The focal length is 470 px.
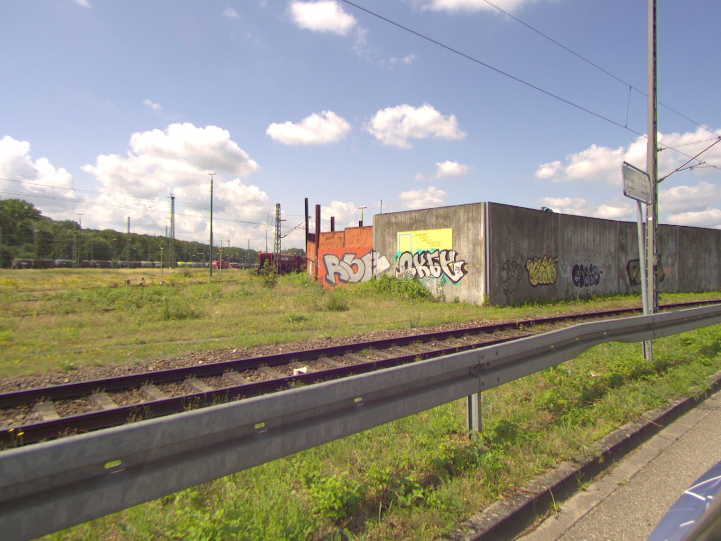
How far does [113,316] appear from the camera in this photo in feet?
39.3

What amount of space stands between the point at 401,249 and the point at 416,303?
322 centimetres

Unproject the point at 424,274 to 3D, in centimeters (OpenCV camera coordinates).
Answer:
(278, 17, 2090)

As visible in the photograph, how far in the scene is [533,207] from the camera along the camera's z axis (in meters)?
20.7

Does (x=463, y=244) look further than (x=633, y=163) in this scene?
Yes

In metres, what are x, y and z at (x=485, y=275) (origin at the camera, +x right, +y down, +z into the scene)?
(4.86, 0.17, 18.82)

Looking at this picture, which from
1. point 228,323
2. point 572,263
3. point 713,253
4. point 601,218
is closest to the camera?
point 228,323

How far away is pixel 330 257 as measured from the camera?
2563 cm

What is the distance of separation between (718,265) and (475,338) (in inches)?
1153

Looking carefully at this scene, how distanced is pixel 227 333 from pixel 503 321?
7.80 meters

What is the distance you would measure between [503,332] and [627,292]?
17.9 metres

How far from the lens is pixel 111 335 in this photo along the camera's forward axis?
10212 mm

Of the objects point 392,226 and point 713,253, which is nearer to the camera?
point 392,226

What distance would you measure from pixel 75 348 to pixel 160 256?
55.8m

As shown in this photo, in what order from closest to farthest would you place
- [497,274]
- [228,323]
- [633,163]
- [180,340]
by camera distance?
[633,163] → [180,340] → [228,323] → [497,274]

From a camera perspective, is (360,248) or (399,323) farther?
(360,248)

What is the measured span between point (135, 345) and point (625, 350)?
8.56 metres

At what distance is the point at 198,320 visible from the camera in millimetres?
12177

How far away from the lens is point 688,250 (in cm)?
3011

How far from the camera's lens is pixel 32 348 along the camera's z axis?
8.72 m

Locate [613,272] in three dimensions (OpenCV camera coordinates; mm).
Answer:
(13323, 64, 25890)

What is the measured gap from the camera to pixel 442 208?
20113 mm

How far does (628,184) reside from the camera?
6.20 metres
